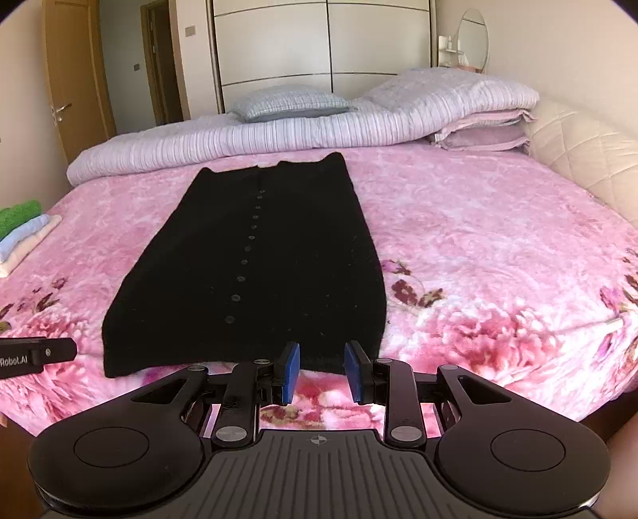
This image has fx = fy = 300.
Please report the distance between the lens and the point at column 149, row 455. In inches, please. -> Roughly 1.8 inches from the viewpoint.
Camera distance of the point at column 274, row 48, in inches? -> The depth is 71.6 inches.
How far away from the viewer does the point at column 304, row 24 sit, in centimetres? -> It's roughly 169.6 centimetres from the lens.
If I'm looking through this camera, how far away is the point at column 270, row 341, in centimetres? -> I'd estimate 30.0 centimetres.
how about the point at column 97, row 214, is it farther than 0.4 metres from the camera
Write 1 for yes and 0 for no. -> 1
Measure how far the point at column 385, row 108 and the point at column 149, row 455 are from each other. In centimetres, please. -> That's roughly 120.1 centimetres.
